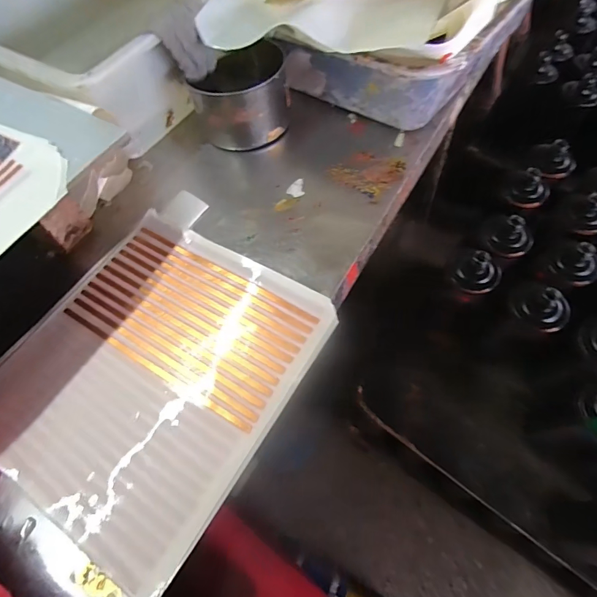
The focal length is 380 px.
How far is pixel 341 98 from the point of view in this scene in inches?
21.68

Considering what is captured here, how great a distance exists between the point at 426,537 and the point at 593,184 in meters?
0.75

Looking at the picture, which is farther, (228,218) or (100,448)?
(228,218)

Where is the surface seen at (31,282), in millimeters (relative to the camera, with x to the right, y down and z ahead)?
(-312, -19, 447)

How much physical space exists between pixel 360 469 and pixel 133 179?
69.9cm

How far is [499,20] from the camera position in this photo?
46.2 centimetres

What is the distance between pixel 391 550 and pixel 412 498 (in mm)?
113

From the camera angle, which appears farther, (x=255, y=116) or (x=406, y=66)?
(x=255, y=116)

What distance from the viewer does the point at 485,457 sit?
60.2cm

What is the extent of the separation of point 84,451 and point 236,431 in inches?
5.68

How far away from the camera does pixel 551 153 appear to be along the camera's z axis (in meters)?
0.69

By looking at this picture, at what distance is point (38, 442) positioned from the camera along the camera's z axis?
0.36 metres

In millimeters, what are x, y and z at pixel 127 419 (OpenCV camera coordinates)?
(-164, 116, 366)

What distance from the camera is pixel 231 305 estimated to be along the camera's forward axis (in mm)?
415

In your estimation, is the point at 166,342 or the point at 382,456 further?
the point at 382,456

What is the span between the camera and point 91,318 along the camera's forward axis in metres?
0.42

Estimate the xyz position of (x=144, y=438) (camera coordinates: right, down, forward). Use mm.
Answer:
(-145, 132, 359)

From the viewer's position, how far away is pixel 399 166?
498mm

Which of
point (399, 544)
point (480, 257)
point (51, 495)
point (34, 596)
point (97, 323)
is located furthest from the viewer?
point (399, 544)

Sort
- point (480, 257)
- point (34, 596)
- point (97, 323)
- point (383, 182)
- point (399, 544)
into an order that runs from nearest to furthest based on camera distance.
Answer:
point (34, 596), point (97, 323), point (383, 182), point (480, 257), point (399, 544)

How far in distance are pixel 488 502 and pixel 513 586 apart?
1.098 feet

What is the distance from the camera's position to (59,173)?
1.177ft

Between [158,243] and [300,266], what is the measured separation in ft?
0.58
